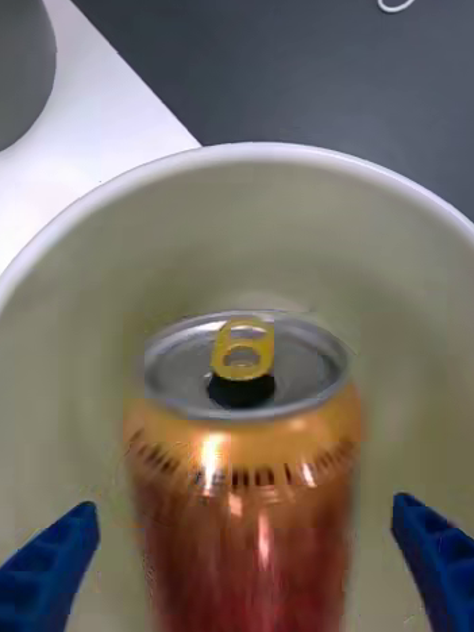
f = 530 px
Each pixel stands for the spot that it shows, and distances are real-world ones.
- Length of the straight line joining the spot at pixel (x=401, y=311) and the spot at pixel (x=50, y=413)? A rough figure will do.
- 7 inches
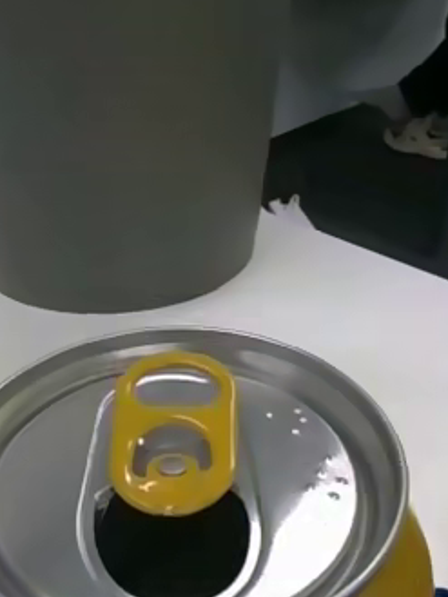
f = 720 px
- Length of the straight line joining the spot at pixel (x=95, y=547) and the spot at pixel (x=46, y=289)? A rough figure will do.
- 12 inches
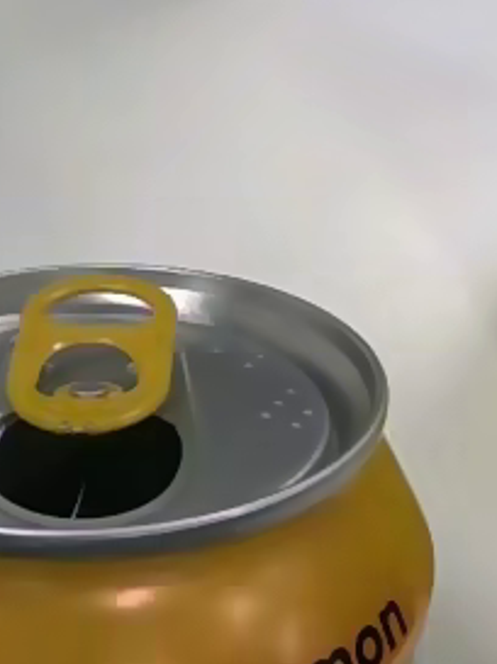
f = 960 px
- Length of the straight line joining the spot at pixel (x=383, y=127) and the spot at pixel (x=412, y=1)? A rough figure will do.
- 3 inches
